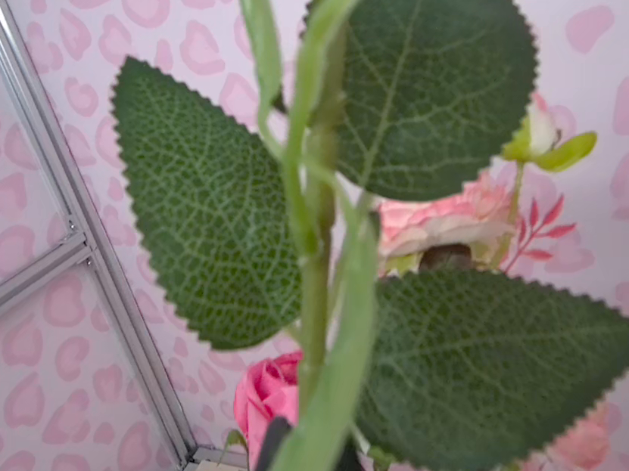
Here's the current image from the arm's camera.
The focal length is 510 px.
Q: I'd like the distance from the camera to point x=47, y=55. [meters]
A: 0.68 m
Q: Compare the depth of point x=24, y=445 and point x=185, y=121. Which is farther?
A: point x=24, y=445
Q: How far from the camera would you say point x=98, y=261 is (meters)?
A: 0.79 m
